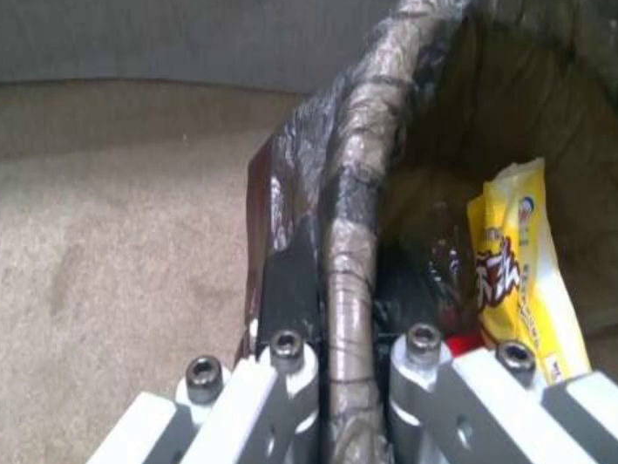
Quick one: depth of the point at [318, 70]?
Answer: Looks like 0.630 m.
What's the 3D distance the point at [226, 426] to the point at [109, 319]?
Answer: About 0.459 m apart.
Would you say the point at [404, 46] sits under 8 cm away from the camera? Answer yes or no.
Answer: No.
